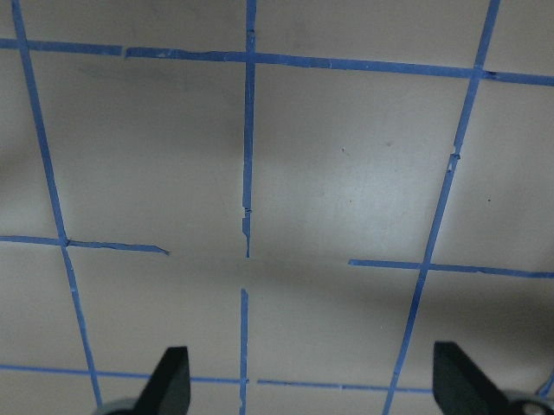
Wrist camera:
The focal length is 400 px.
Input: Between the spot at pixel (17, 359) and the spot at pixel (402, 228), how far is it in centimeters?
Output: Around 61.0 cm, point to point.
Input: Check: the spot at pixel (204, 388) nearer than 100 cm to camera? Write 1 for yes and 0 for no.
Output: 1
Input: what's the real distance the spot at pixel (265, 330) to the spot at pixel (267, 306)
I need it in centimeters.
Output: The distance is about 4.5 cm.
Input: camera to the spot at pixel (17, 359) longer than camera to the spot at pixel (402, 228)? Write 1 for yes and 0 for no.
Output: 1
